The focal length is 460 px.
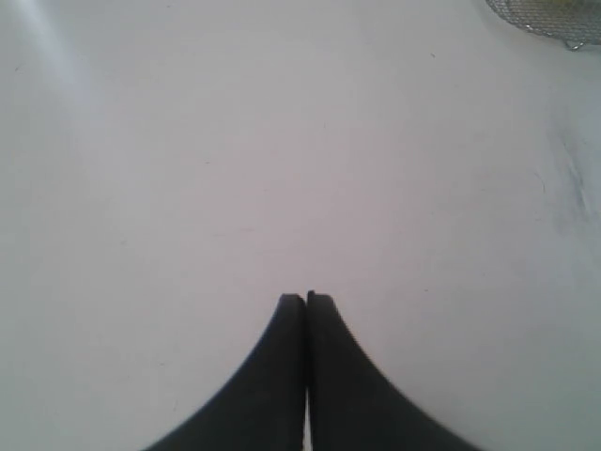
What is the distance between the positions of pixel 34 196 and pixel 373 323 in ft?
0.77

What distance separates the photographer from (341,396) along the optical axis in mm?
73

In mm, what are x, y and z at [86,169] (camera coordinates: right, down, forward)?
(-147, -24, 322)

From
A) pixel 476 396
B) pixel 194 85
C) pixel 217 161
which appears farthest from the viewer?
pixel 194 85

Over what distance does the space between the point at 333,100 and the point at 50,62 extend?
0.867ft

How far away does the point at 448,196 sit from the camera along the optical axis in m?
0.28

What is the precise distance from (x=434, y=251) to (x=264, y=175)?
0.12 metres

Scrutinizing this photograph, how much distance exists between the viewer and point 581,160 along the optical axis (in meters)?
0.29

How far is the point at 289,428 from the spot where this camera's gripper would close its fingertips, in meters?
0.06

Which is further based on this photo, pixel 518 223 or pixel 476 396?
pixel 518 223

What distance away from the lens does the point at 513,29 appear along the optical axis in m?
0.39

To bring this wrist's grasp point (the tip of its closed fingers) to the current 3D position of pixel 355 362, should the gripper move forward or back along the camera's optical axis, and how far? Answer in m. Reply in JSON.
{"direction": "back", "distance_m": 0.036}

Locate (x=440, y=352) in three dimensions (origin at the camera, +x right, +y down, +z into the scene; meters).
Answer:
(0.067, 0.070, 0.219)

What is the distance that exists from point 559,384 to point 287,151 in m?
0.20

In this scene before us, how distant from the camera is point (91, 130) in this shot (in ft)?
1.15

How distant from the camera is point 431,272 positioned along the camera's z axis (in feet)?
0.81

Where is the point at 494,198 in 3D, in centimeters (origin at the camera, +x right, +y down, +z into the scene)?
(11.6, -0.4, 27.7)

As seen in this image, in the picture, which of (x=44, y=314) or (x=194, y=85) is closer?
(x=44, y=314)

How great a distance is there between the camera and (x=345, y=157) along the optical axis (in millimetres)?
310

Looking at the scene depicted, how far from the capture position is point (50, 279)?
0.863 ft

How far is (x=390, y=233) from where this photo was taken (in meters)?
0.27

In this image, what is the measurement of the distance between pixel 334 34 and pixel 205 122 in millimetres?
152

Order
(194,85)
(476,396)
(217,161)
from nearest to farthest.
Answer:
(476,396) → (217,161) → (194,85)

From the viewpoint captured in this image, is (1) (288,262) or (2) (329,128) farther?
(2) (329,128)

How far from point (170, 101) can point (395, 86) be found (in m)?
0.18

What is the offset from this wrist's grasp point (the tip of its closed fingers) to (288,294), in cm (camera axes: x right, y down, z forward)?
(-0.7, 1.5, 12.1)

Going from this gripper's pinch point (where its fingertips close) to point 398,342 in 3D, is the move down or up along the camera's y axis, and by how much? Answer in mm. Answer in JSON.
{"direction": "down", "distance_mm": 34}
